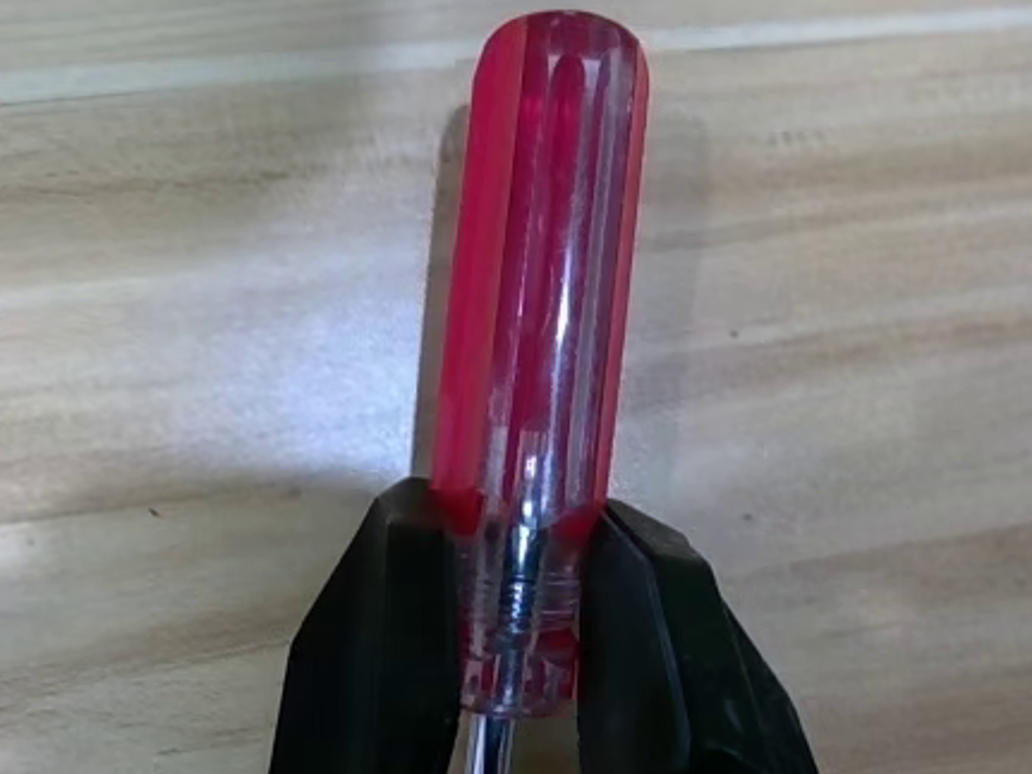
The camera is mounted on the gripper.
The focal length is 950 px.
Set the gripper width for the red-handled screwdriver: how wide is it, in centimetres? Approximately 2.0 centimetres
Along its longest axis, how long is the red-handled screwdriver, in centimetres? Approximately 8.5 centimetres
